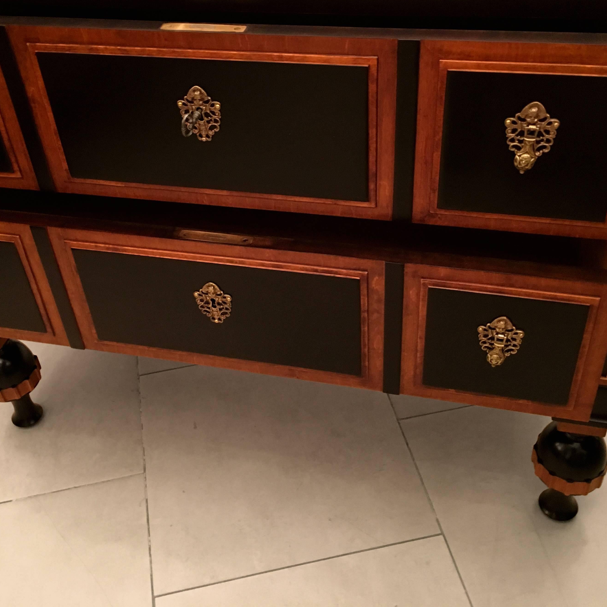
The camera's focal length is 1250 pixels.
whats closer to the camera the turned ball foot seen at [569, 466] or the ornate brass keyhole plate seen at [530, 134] ornate brass keyhole plate
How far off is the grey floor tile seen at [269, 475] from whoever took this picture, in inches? 63.5
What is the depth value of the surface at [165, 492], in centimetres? 160.1
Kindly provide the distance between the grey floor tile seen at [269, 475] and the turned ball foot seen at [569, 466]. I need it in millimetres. 392
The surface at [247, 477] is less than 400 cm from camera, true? yes
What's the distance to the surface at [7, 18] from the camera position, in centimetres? 128.7
